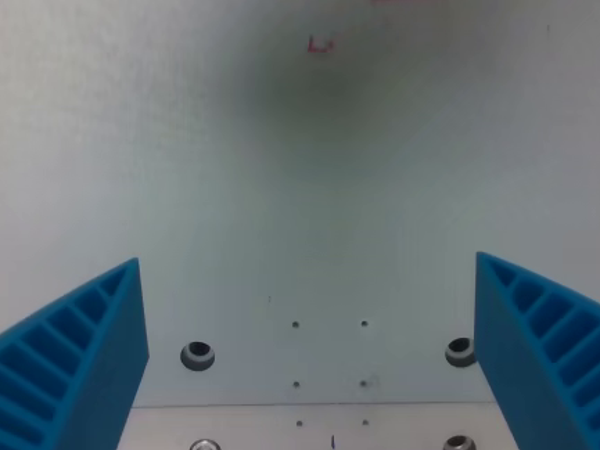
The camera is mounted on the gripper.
(1) Which is the far one, the spot at [294, 384] or the spot at [230, 3]?
Solution: spot at [294, 384]
(2) Judging from the image, how far is the spot at [151, 194] from the spot at [309, 434]? Use cm. Digits only.
Solution: 16.5
(3) how far is the spot at [445, 65] from the spot at [294, 384] in real life
Use cm. Digits only.
Solution: 19.2
(4) Distance of the spot at [309, 434] from the lens? Use cm. Digits only.
Solution: 47.4
(5) Say the depth of the spot at [302, 306]. Use cm. Digits only.
Solution: 44.2
(6) camera to the spot at [445, 65] distance pls
Use cm. Digits only.
Solution: 39.1
